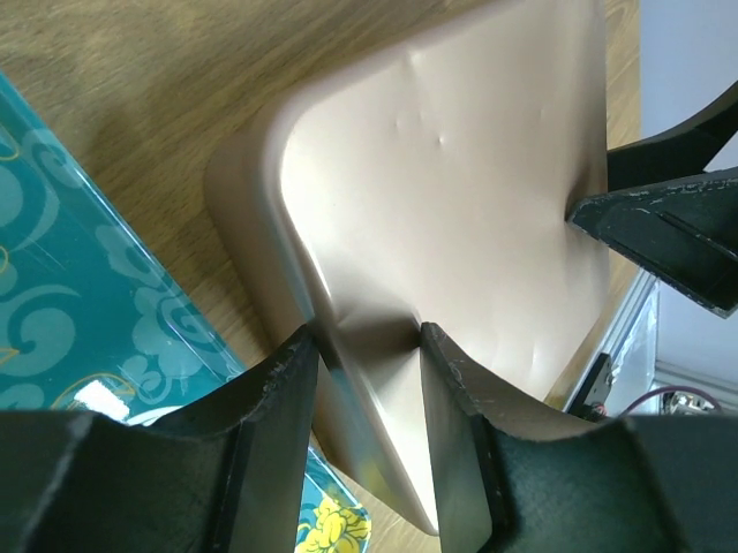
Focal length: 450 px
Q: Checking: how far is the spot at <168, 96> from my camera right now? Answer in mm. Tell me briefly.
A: From where the picture was taken, the spot at <168, 96> is about 140 millimeters away.
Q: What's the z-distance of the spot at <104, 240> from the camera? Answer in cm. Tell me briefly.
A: From the lens, the spot at <104, 240> is about 13.0 centimeters away.
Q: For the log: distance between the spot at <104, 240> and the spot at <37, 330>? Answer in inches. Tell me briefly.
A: The estimated distance from the spot at <37, 330> to the spot at <104, 240> is 1.2 inches.
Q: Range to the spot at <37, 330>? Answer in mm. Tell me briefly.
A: Looking through the camera, the spot at <37, 330> is about 125 millimeters away.
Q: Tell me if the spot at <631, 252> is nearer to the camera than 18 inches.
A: Yes
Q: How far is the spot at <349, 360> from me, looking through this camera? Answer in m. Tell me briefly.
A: From the lens, the spot at <349, 360> is about 0.138 meters away.
